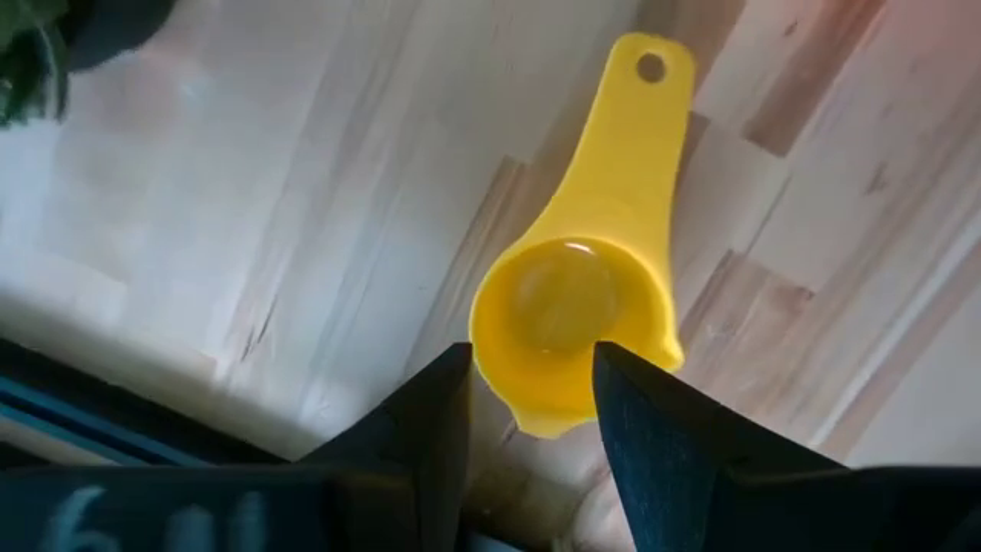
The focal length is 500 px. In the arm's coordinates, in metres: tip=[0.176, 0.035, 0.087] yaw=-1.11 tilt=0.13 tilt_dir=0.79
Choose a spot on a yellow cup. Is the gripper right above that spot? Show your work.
Yellow cup: pixel (570, 308)
Going straight down, the gripper lands at: (530, 275)
Gap right in the picture: about 0.017 m
Gap up in the picture: about -0.014 m
Picture right, in the arm's axes = (cos(yaw), sin(yaw)) = (cos(-1.11), sin(-1.11)) = (0.445, -0.896)
Picture up, in the arm's axes = (-sin(yaw), cos(yaw)) = (0.896, 0.445)
Move = gap right * picture right + gap up * picture up = 0.017 * (0.445, -0.896) + (-0.014) * (0.896, 0.445) = (-0.005, -0.021) m
Goal = tip + move = (0.176, 0.035) + (-0.005, -0.021) = (0.171, 0.014) m
Length of the move = sqrt((-0.005)^2 + (-0.021)^2) = 0.022 m
Lined up (within 0.02 m)? 0.022 >= 0.02, so no
